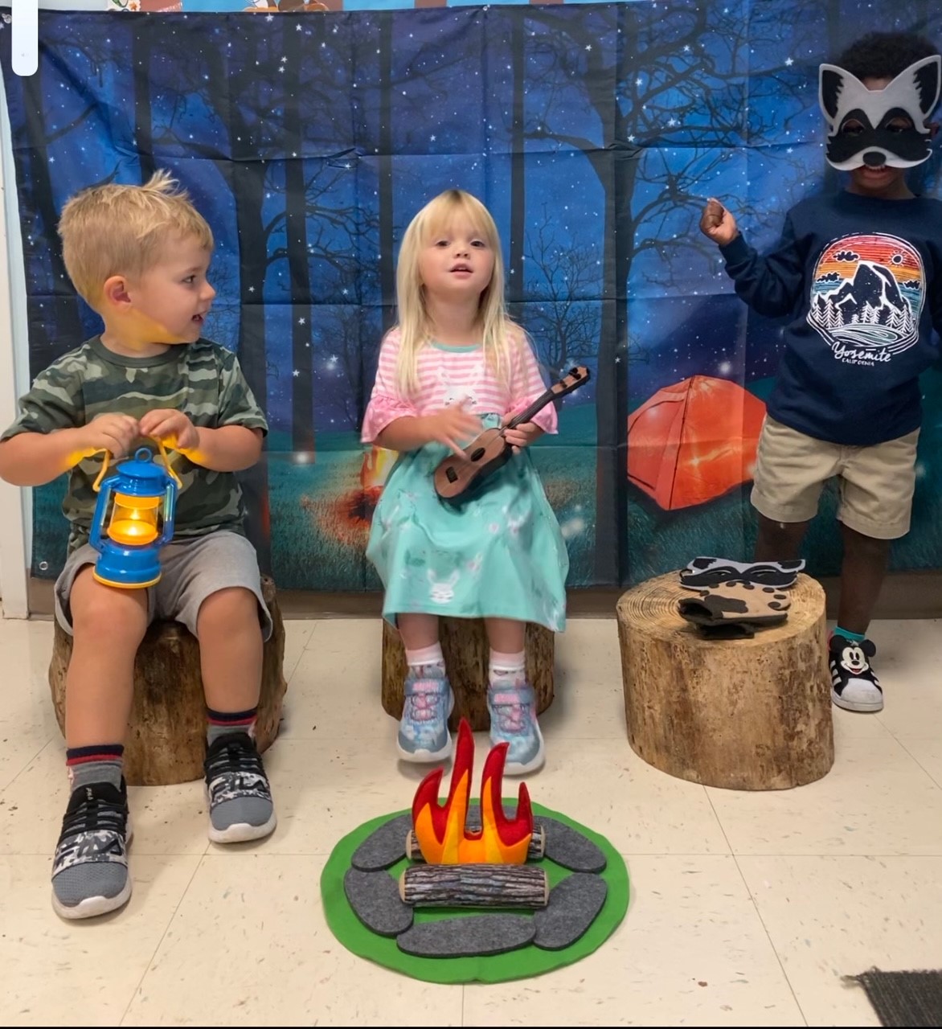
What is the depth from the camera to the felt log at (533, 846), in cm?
150.3
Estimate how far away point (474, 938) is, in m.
1.330
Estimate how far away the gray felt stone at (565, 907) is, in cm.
137.7
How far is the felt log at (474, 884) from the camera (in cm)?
138.6
